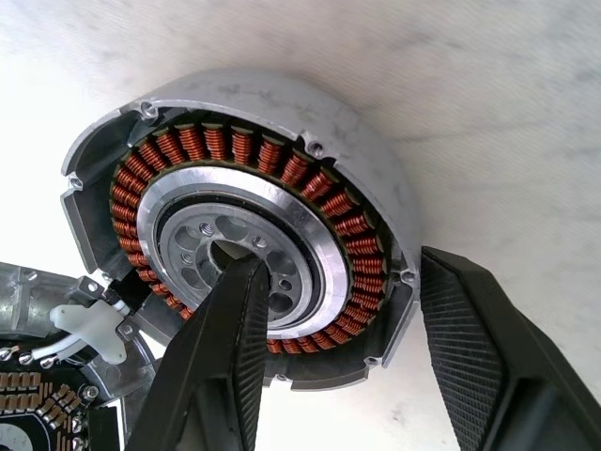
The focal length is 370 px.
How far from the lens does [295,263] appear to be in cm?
8.7

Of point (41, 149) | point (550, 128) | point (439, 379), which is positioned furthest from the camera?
point (41, 149)

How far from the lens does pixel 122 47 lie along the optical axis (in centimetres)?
8.7

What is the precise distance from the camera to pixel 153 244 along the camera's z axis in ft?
0.323

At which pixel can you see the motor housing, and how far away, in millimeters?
[273,104], 68 millimeters

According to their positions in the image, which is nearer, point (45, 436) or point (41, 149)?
point (45, 436)

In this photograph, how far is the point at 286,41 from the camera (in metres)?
0.076

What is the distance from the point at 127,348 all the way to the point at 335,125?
0.087m

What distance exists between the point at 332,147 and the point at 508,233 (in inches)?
2.09

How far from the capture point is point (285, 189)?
7.9 cm

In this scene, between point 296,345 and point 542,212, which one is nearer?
point 542,212

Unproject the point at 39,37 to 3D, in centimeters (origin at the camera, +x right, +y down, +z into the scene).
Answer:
(-6.2, -4.6, 9.0)

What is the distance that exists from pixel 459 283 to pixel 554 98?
40 millimetres

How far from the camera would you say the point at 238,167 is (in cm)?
7.9

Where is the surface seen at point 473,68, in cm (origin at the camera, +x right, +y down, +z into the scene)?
(3.4, -3.0, 7.0)

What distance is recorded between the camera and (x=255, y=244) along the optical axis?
90 mm

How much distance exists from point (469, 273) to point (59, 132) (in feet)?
0.389

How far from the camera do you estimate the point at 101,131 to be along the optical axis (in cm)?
7.8
